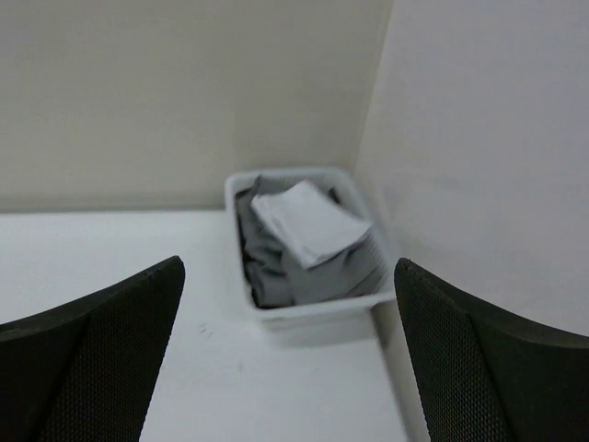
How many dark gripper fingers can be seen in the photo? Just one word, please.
Two

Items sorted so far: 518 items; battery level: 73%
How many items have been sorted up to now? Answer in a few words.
518 items

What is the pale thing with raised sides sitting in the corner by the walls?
It is a white basket or bin with some cloth-like items in it.

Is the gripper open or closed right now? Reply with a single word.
Open

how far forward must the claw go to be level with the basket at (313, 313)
15.5 centimetres

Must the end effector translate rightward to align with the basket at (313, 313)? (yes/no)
yes

